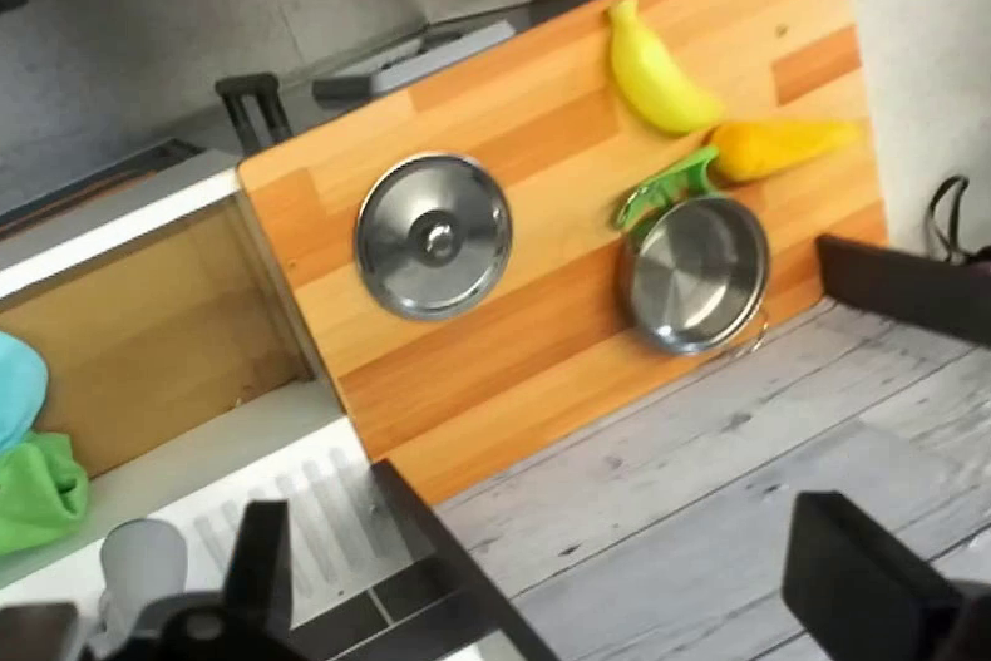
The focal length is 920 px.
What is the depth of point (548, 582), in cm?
48.6
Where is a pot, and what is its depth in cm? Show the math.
Location: (696, 274)
Opposite edges: (625, 300), (768, 252)
Apparent size = √((768 - 625)² + (300 - 252)²) = 151 px
Real size ≈ 9.4 cm
Depth = focal length × real size / apparent size = 920 × 9.4 / 151 = 57.3 cm
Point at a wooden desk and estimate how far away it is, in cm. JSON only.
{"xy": [571, 226], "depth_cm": 55.4}
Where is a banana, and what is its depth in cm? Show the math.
Location: (660, 75)
Opposite edges: (608, 23), (695, 132)
Apparent size = √((695 - 608)² + (132 - 23)²) = 139 px
Real size ≈ 8.2 cm
Depth = focal length × real size / apparent size = 920 × 8.2 / 139 = 54.3 cm
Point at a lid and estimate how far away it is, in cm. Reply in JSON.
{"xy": [433, 237], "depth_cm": 52.7}
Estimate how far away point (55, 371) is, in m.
0.58
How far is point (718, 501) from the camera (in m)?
0.49
